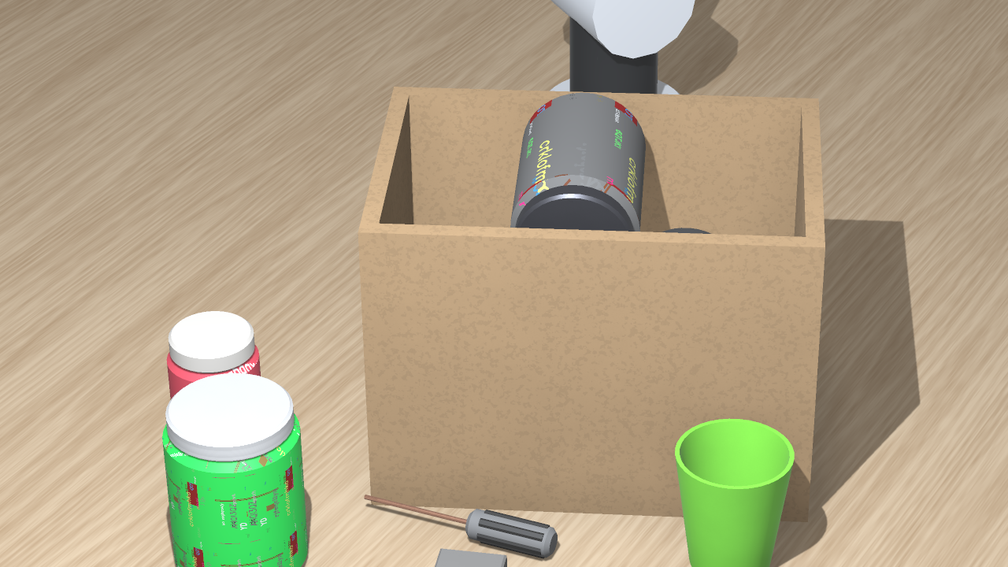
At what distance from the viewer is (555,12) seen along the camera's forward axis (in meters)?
2.438

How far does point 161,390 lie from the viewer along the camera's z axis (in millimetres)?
1921

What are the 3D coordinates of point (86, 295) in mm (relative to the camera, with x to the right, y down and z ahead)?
(-326, 10, 2032)

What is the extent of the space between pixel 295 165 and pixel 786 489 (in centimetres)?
66.2

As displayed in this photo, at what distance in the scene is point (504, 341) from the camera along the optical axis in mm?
1719

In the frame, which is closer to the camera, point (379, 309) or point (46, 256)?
point (379, 309)

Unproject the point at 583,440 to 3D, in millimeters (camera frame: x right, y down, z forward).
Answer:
(53, 106, 1757)

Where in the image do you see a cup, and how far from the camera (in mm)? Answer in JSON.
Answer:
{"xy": [732, 491], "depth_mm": 1667}

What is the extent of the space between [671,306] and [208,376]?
1.038ft

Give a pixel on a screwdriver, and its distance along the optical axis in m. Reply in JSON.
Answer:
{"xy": [497, 529], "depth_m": 1.745}

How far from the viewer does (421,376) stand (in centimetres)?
173.9

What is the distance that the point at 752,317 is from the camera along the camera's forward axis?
5.555ft

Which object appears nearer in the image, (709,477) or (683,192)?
(709,477)

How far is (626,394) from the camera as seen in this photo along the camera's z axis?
1.733 meters

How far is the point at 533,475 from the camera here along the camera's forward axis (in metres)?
1.775

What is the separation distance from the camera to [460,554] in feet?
5.463

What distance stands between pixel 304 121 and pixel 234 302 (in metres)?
0.291

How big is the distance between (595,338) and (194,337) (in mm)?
274

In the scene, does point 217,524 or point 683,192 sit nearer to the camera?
point 217,524
